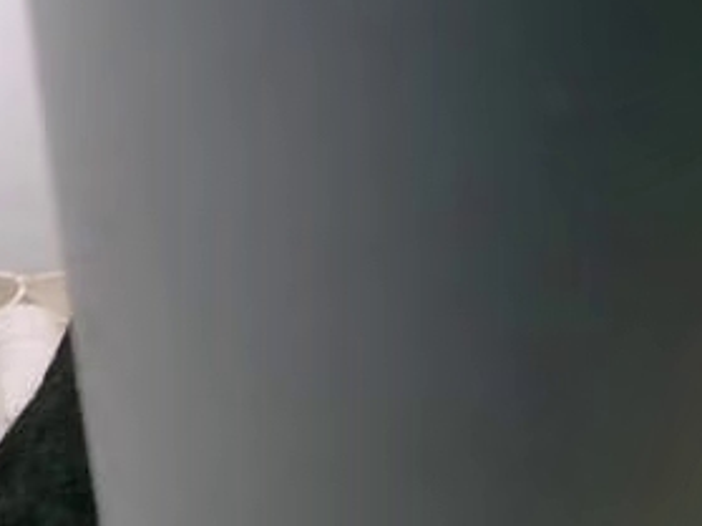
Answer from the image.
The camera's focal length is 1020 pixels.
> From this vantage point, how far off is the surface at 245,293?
around 2.2 inches
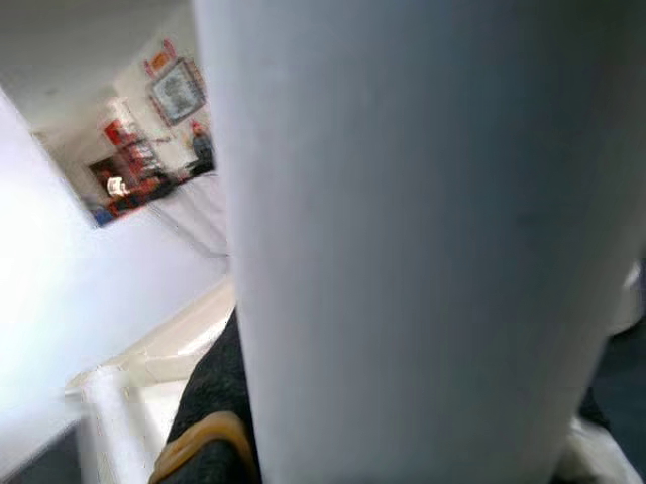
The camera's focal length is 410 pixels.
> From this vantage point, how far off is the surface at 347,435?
around 2.5 inches
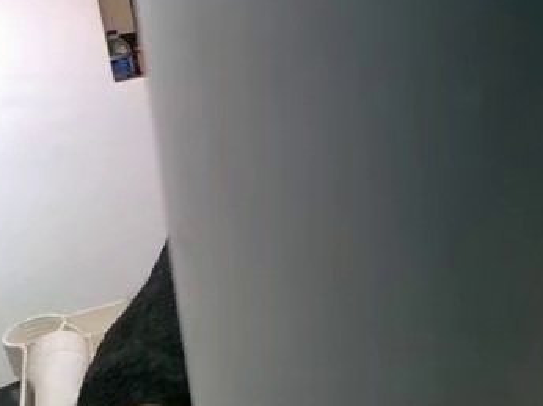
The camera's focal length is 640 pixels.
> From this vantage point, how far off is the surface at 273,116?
around 2.1 inches
